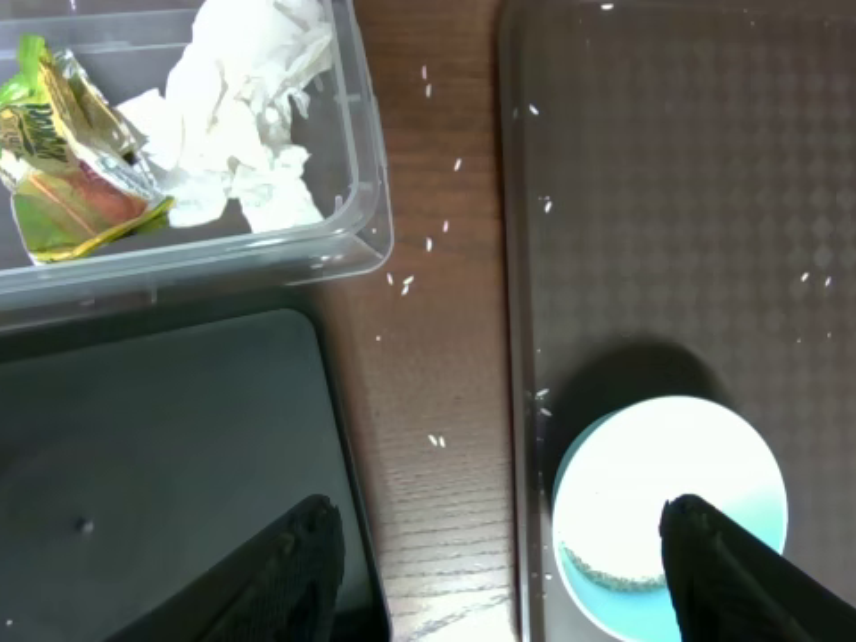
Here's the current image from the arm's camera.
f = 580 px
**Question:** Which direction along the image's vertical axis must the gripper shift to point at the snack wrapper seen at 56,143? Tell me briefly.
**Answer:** The gripper should go up.

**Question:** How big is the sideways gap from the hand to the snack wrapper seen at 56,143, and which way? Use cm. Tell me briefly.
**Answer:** Estimate: 19.5 centimeters left.

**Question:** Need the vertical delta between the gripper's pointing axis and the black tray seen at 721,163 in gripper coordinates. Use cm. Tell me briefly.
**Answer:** Estimate: 0.7 centimeters up.

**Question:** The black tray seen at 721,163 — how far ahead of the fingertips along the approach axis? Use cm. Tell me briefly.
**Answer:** 26.9 centimeters in the pointing direction.

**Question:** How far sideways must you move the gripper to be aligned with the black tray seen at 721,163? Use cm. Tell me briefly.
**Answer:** Around 12.8 centimeters right.

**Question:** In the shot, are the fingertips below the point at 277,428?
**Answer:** Yes.

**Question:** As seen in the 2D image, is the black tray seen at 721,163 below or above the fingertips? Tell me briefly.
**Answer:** In the 2D image, the black tray seen at 721,163 is above the fingertips.

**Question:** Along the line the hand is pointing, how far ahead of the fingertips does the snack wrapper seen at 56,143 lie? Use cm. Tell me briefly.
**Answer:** Estimated 19.0 centimeters.

